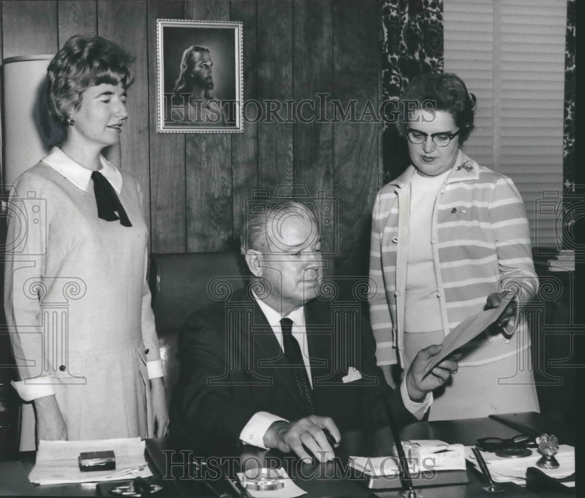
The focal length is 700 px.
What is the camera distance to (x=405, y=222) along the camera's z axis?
2.40m

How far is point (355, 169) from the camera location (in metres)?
3.40

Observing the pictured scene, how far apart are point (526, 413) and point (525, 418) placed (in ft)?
0.22

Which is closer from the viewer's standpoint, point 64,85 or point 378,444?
point 378,444

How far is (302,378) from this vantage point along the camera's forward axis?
1.97 meters

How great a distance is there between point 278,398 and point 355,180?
5.52 feet

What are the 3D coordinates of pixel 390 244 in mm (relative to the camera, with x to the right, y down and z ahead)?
(336, -14, 2408)

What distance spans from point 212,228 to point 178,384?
3.38ft

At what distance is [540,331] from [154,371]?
6.90ft

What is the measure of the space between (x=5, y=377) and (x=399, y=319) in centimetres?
137

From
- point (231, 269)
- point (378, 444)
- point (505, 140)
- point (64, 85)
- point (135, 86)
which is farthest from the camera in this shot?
point (505, 140)

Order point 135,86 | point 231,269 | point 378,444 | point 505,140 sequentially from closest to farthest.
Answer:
point 378,444, point 231,269, point 135,86, point 505,140

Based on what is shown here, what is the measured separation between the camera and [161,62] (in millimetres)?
3072

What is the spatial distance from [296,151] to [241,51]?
1.70 feet

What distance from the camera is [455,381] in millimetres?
2334

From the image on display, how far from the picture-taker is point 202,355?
1.89 m

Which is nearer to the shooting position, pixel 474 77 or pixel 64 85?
pixel 64 85

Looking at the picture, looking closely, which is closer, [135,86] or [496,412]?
[496,412]

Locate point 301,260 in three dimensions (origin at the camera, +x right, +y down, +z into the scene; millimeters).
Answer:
(25, 33, 1954)

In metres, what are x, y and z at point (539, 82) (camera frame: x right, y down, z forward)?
(1.28, -0.86, 3.65)

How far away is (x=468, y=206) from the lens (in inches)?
91.6

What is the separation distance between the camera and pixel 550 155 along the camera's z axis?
12.1ft

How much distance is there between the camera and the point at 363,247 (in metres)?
3.39
